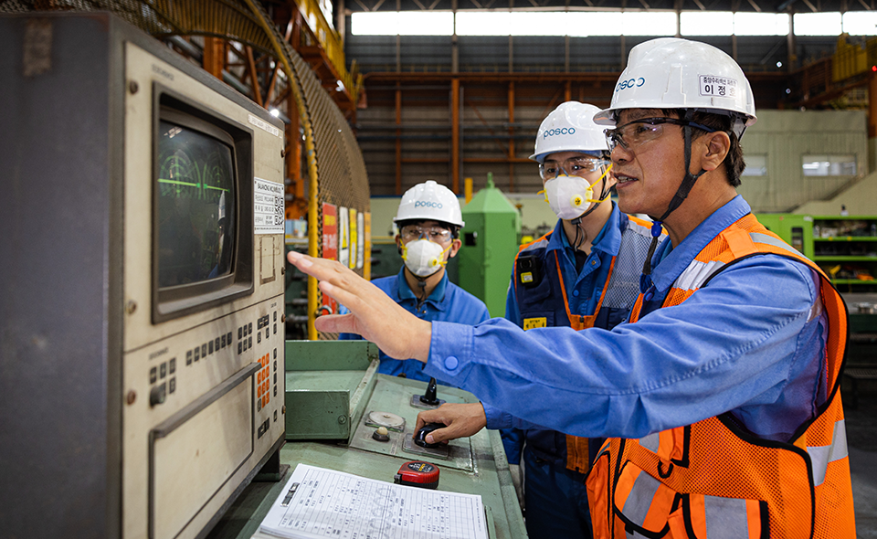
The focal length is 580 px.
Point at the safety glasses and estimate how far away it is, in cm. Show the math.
Pixel: (644, 132)
Endpoints: (606, 138), (715, 130)
Size in pixels = sqrt((715 - 606)^2 + (138 - 130)^2) = 109 px
Real size ≈ 19.5 cm
Depth = focal length * real size / size in pixels = 580 * 19.5 / 109 = 103.8 cm
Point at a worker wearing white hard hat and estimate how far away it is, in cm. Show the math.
Pixel: (427, 268)
Endpoints: (417, 379), (432, 180)
Size in pixels = sqrt((432 - 417)^2 + (379 - 180)^2) = 200 px
Real size ≈ 70.0 cm
Depth = focal length * real size / size in pixels = 580 * 70.0 / 200 = 203.0 cm
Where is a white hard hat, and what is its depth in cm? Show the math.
Pixel: (683, 81)
Endpoints: (619, 78), (751, 89)
Size in pixels = sqrt((751 - 619)^2 + (89 - 78)^2) = 132 px
Real size ≈ 22.5 cm
Depth = focal length * real size / size in pixels = 580 * 22.5 / 132 = 98.9 cm
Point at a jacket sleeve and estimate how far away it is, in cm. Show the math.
Pixel: (649, 357)
Endpoints: (424, 371), (818, 332)
Size in pixels = sqrt((818 - 424)^2 + (371 - 332)^2) = 396 px
Real size ≈ 52.7 cm
Depth = focal length * real size / size in pixels = 580 * 52.7 / 396 = 77.2 cm
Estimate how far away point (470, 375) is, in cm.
78.4
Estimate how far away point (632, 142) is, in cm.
103.5
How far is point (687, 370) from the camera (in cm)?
75.6
